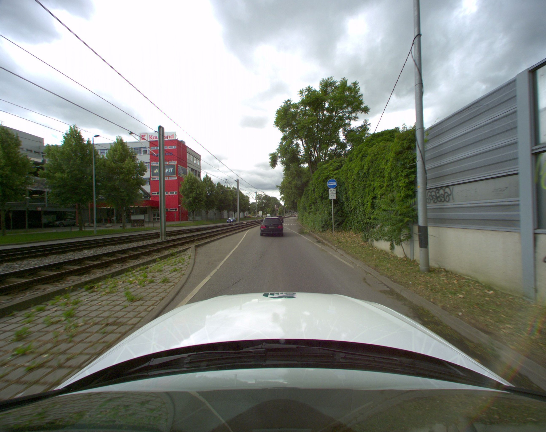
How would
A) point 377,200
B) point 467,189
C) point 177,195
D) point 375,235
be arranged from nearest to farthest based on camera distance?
point 467,189
point 377,200
point 375,235
point 177,195

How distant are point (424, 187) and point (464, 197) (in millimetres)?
773

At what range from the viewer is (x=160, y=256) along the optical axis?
7.12 meters

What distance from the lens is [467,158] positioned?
419 centimetres

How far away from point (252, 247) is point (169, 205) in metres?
53.9

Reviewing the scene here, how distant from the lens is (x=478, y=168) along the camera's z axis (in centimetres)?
397

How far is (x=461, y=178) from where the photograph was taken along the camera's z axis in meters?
4.34

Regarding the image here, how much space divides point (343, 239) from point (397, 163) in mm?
5487

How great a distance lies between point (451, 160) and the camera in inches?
180

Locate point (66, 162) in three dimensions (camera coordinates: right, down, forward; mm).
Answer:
(-24652, -6019, 23951)

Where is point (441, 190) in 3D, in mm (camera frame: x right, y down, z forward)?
(3991, -574, 4962)

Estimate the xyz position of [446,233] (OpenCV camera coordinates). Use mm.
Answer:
(3949, 433, 4750)

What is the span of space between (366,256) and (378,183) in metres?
2.54

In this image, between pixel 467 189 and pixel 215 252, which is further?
pixel 215 252

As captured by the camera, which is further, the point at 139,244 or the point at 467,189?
the point at 139,244

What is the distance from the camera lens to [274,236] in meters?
15.0

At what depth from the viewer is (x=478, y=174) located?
156 inches

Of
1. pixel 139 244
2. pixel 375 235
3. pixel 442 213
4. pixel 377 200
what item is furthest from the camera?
pixel 139 244

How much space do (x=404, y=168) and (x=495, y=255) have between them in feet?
9.90

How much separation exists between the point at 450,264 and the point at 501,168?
222cm

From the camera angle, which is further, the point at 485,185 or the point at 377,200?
the point at 377,200

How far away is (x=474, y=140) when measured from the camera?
4014mm

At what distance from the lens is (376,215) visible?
6.56m
